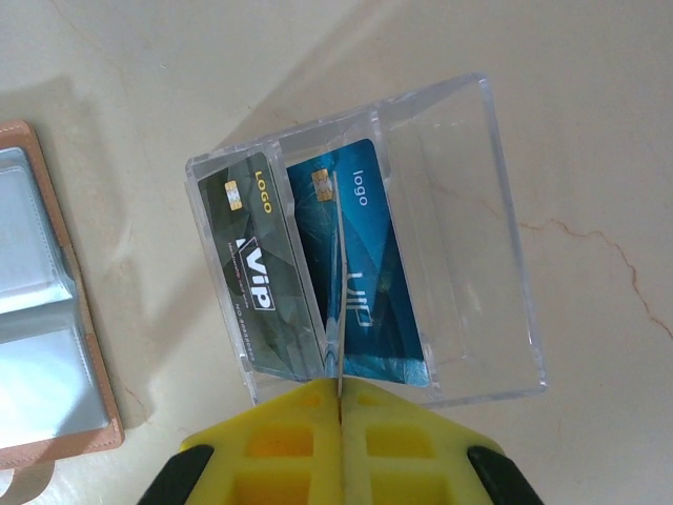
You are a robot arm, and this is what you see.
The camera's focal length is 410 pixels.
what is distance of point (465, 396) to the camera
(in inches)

8

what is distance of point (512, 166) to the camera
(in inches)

7

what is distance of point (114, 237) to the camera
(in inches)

8

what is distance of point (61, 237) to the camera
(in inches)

7

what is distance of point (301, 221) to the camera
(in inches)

6

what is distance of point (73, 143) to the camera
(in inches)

7

